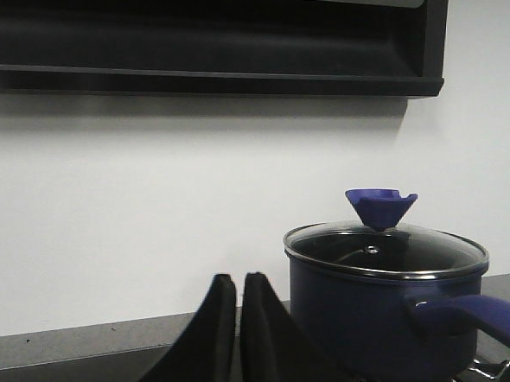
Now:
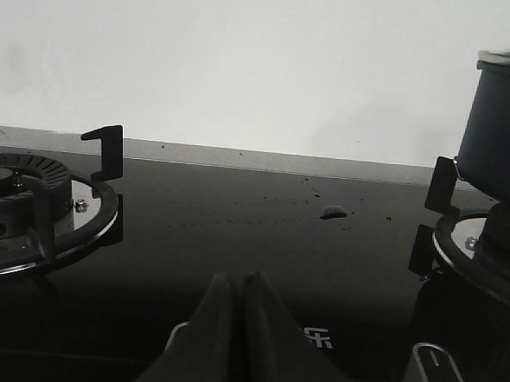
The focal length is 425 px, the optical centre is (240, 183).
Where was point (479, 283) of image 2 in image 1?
out of view
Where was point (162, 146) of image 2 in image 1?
[27, 340]
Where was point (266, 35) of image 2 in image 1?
[122, 215]
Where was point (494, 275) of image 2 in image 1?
out of view
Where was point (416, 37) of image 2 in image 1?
[250, 198]
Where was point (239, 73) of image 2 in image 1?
[101, 252]
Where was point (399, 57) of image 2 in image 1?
[241, 215]
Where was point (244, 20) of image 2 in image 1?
[99, 206]
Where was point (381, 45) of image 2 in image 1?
[224, 208]
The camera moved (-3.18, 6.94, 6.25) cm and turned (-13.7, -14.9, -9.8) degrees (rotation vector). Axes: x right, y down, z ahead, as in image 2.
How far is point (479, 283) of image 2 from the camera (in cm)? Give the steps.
In image 1: out of view, so can't triangulate
Depth ≈ 29.7 cm
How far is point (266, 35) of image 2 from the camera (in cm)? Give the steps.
In image 1: (122, 215)
Lens distortion: small
Without the rotation = (122, 215) rotated by (13.7, 14.9, 9.8) degrees = (240, 102)
Disparity in y = 102 − 35 = 67 px
Pixels from centre = 102 − 183 = -81 px
Depth = (focal length × move down − pixels from centre × move ahead) ÷ disparity = (425 × 6.94 − (-81) × 6.25) ÷ 67 = (2949.5 − (-506.25)) ÷ 67 = 3455.75 ÷ 67 = 51.6 cm
